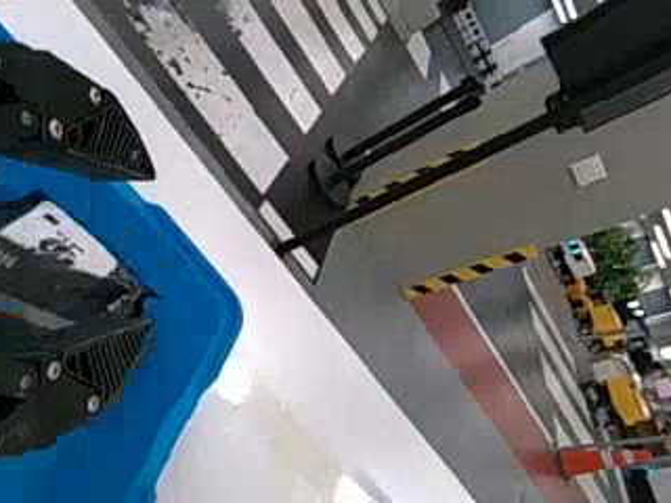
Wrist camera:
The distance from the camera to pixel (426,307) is 313.9 cm.
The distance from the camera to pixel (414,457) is 67.8 cm.
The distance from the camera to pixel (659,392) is 826.3 cm.
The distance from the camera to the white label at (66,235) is 29.6 cm.
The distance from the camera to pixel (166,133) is 48.6 cm.
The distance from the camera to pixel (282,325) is 53.4 cm.
